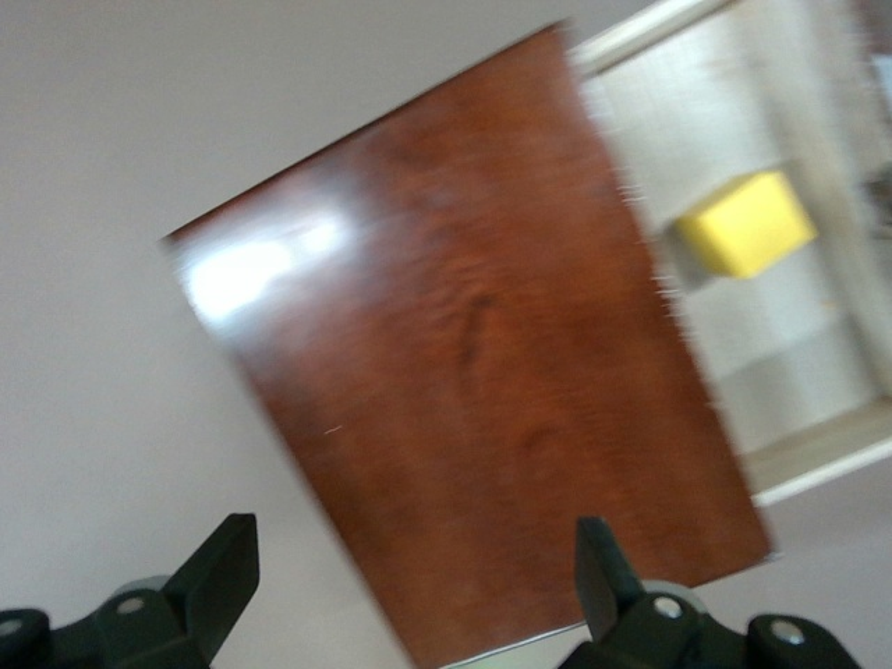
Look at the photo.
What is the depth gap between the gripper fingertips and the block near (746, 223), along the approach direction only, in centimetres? 17.7cm
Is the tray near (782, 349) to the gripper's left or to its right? Right
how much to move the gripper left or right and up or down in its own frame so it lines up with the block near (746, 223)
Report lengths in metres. Right by 0.192m, then up by 0.119m
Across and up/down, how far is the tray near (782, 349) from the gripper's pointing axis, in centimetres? Right by 25.3cm, then up by 3.6cm
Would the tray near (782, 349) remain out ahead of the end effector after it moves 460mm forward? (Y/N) N
